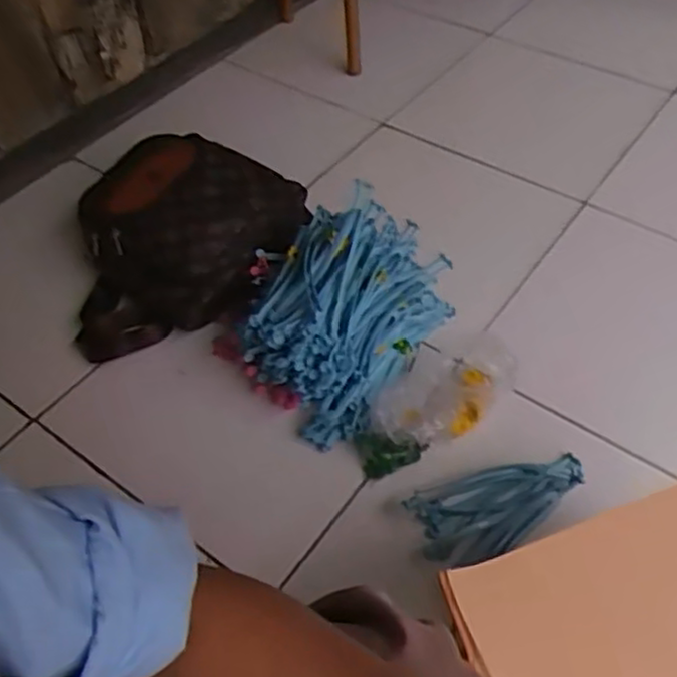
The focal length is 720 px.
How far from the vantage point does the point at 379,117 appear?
4.072 feet

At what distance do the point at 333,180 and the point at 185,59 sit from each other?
385 millimetres

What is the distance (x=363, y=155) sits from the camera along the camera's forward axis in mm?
1199

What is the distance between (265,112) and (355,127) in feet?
0.521

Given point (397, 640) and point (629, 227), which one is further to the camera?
point (629, 227)

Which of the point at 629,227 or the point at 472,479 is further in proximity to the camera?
the point at 629,227

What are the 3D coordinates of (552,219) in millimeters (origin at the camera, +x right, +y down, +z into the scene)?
(323, -179, 1081)

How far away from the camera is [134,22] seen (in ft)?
3.903

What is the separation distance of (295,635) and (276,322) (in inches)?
21.49

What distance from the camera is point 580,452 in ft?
2.767

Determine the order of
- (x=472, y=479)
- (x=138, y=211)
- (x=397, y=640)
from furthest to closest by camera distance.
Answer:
(x=138, y=211)
(x=472, y=479)
(x=397, y=640)

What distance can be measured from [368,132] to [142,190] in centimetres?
45.4

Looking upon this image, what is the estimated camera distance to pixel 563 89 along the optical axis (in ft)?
4.010

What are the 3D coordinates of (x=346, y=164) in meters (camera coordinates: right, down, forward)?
(0.012, -0.289, 1.190)

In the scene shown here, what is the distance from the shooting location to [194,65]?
126.8 centimetres

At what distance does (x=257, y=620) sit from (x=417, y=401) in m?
0.559

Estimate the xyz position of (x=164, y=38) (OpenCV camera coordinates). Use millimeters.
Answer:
(-303, -523, 1248)

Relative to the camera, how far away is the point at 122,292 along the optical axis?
95.1 centimetres

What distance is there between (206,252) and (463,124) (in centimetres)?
54.9

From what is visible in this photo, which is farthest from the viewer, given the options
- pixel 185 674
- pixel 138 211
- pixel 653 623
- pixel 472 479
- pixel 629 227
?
pixel 629 227

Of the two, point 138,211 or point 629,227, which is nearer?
point 138,211

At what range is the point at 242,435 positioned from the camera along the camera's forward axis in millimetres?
875

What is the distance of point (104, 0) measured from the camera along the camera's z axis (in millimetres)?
1149
